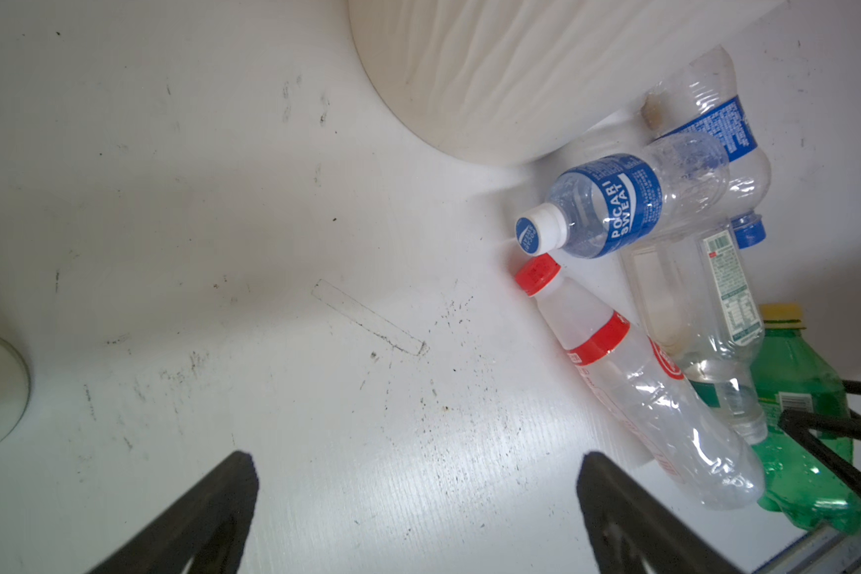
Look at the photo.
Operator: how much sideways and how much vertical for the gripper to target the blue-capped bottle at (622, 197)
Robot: 0.130 m right / 0.038 m up.
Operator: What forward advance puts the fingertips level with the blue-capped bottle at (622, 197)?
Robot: Around 0.149 m.
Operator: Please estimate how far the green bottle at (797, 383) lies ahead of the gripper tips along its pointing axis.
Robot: Around 0.134 m.
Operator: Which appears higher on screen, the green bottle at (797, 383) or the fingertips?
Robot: The green bottle at (797, 383).
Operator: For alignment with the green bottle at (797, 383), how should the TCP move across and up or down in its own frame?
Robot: 0.294 m right / 0.093 m down.
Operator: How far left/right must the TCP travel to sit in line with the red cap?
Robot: 0.085 m right.
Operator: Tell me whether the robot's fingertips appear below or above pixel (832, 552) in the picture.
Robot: Above.
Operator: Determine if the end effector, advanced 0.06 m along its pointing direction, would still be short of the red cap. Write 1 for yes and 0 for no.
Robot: 1
